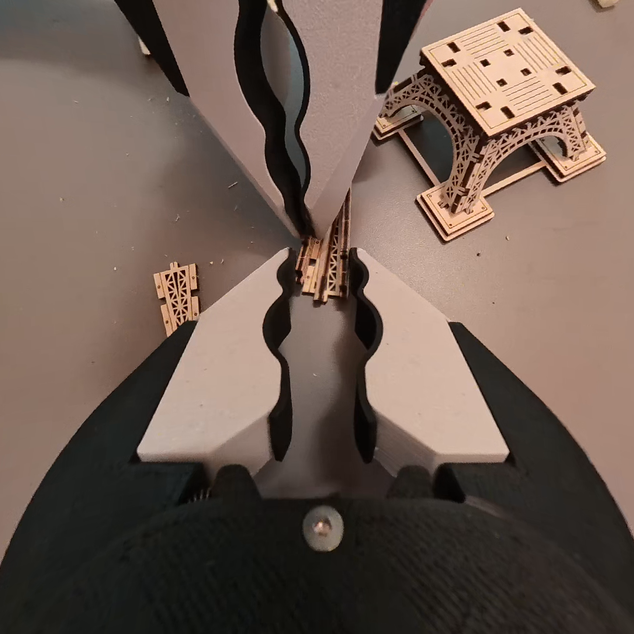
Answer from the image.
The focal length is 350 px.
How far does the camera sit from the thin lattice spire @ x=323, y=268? 15.2cm
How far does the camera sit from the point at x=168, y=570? 4.9cm
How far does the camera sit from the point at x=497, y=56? 12.5cm
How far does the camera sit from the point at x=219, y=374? 8.0cm
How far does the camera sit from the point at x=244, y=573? 4.9cm
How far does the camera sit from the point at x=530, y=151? 15.5cm
